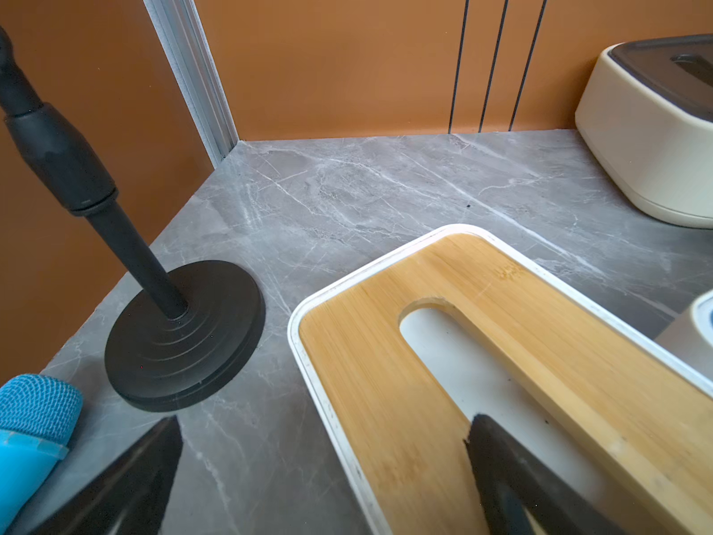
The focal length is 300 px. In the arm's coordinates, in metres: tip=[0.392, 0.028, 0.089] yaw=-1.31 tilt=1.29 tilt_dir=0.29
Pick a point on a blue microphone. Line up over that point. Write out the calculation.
Blue microphone: pixel (4, 452)
Going straight down, the gripper lands at: (333, 453)
Gap right in the picture ~ -0.164 m
Gap up in the picture ~ 0.014 m
Picture right, in the arm's axes = (cos(yaw), sin(yaw)) = (cos(-1.31), sin(-1.31)) = (0.258, -0.966)
Picture up, in the arm's axes = (-sin(yaw), cos(yaw)) = (0.966, 0.258)
Move = gap right * picture right + gap up * picture up = -0.164 * (0.258, -0.966) + 0.014 * (0.966, 0.258) = (-0.029, 0.162) m
Goal = tip + move = (0.392, 0.028) + (-0.029, 0.162) = (0.363, 0.190) m
Length of the move = sqrt((-0.029)**2 + 0.162**2) = 0.165 m
Lined up already (within 0.02 m)? 0.165 >= 0.02, so no
